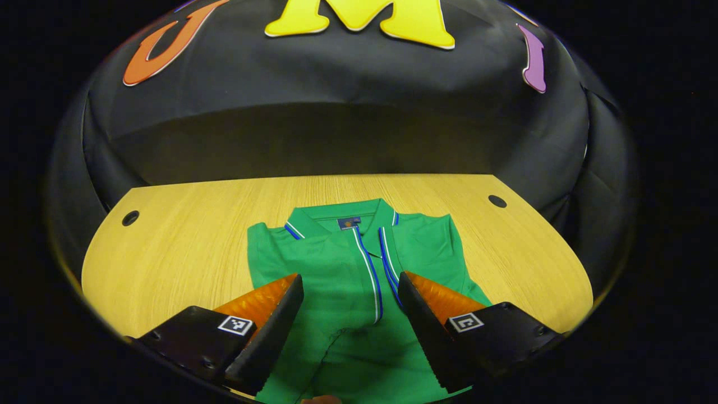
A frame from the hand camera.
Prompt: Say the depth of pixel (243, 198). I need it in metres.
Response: Roughly 0.287 m.

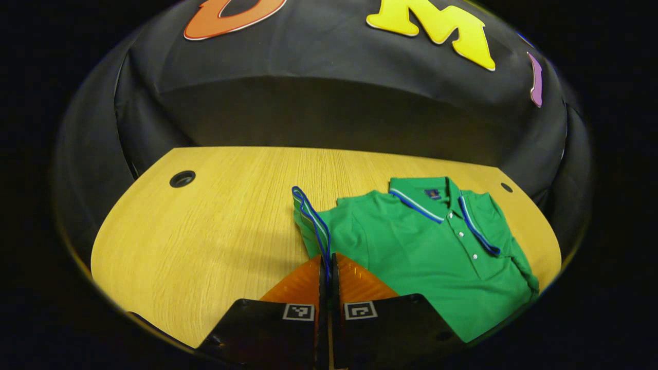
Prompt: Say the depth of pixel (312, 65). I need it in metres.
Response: Roughly 0.194 m.

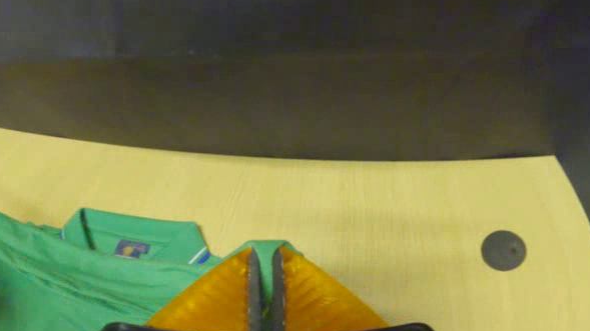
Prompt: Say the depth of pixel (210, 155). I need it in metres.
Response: Roughly 0.390 m.

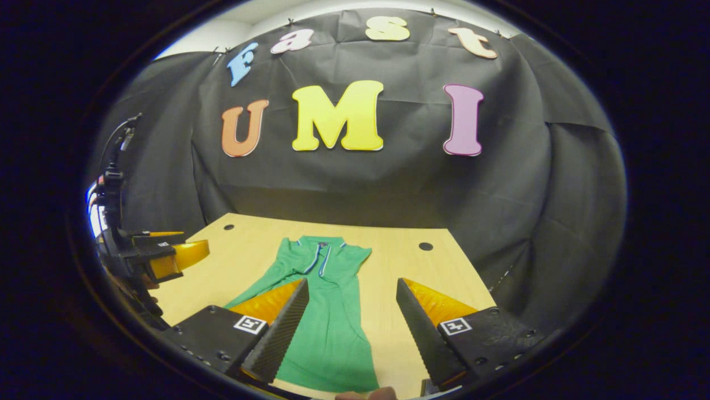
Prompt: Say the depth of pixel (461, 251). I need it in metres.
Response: Roughly 0.548 m.

